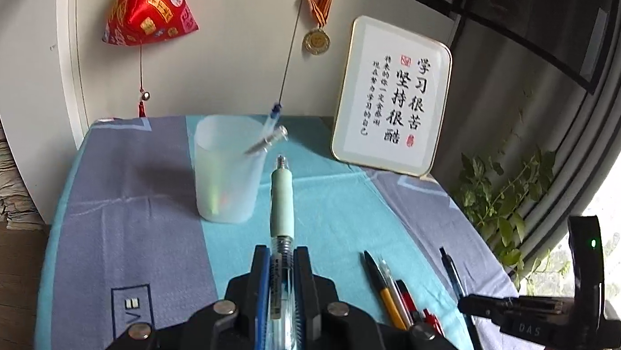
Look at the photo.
gripper aperture needed for the translucent cup at (227, 174)?
A. 1.6 centimetres
B. 6.5 centimetres
C. 3.2 centimetres
=> B
Next: overall length of the translucent cup at (227, 174).
A. 11.4 centimetres
B. 22.5 centimetres
=> A
The red pouch at (149, 10) — depth?
A. 17.9 centimetres
B. 131.7 centimetres
C. 67.8 centimetres
D. 34.9 centimetres
=> D
